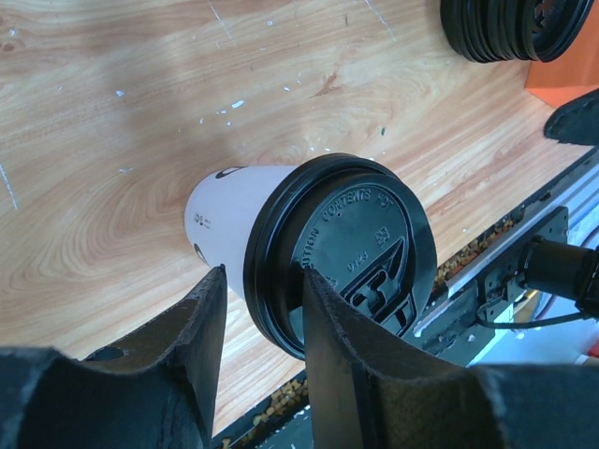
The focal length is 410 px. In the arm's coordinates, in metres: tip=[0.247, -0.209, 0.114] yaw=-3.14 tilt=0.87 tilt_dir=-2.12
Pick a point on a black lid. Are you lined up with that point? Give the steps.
Black lid: pixel (341, 224)
Spot straight below the gripper: (263, 275)
Error right in the picture: about 0.028 m
Error up in the picture: about 0.019 m
Picture right, in the arm's axes = (cos(yaw), sin(yaw)) = (cos(-3.14), sin(-3.14)) = (-1.000, -0.002)
Picture up, in the arm's axes = (-sin(yaw), cos(yaw)) = (0.002, -1.000)
Move = error right * picture right + error up * picture up = 0.028 * (-1.000, -0.002) + 0.019 * (0.002, -1.000) = (-0.028, -0.019) m
Target = tip + move = (0.247, -0.209) + (-0.028, -0.019) = (0.219, -0.228) m
Distance to move = sqrt((-0.028)^2 + (-0.019)^2) = 0.034 m
Lined up (within 0.02 m)? 0.034 >= 0.02, so no
